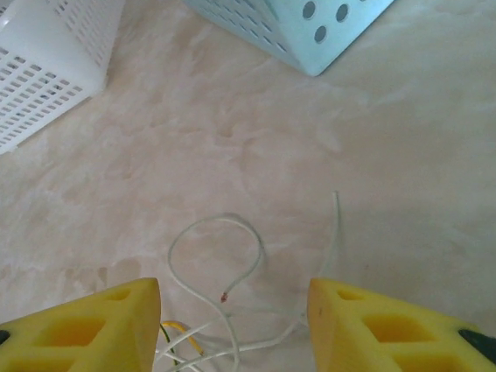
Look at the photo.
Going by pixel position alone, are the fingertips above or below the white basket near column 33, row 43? below
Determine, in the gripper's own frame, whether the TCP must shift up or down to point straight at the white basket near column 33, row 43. up
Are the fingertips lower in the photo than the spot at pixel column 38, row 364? no
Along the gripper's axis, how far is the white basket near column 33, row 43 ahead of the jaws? 22.0cm
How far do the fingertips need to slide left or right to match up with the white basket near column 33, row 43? left by 15.9cm
